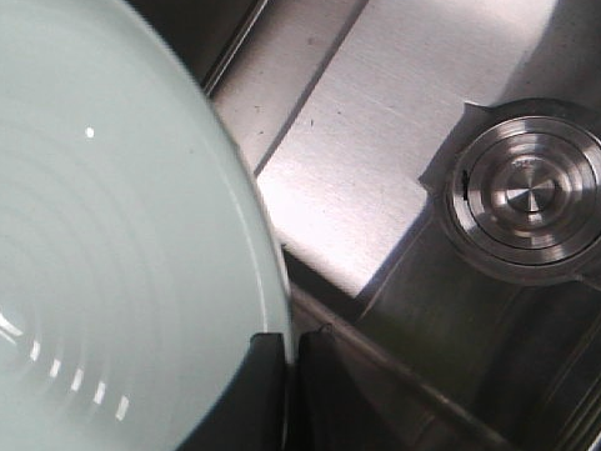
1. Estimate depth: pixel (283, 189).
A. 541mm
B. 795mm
A.
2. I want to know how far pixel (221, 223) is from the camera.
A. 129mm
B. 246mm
A.
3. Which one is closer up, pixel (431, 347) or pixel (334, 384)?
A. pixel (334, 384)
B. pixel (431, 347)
A.
